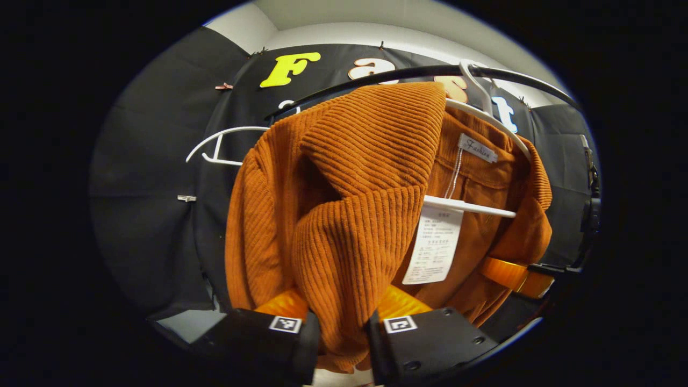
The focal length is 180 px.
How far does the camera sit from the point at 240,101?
70.3 centimetres

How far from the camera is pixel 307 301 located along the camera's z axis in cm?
8.0

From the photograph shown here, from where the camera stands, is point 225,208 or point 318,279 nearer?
point 318,279

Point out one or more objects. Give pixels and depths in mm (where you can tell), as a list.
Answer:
- black curved rail (408, 72): 158 mm
- white hanger (483, 115)
- orange jacket (344, 214): 78 mm

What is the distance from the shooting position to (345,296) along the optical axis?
0.077 metres

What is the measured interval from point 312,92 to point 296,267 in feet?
2.779

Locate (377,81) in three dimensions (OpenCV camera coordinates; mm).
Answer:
(51, -192, 198)

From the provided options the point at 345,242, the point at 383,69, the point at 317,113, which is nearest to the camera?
the point at 345,242

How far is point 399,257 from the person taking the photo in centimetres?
8.1

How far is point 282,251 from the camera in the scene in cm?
10.4

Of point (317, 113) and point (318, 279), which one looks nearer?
point (318, 279)

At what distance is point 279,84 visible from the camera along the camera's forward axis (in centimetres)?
68.1

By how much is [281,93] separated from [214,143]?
485mm

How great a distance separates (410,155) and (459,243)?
0.115 meters

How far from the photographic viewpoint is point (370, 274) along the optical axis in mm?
75

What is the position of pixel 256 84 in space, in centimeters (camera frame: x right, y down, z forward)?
(-50.1, -73.7, 69.5)

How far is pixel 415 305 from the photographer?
0.236 feet

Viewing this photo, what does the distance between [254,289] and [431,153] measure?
0.160m
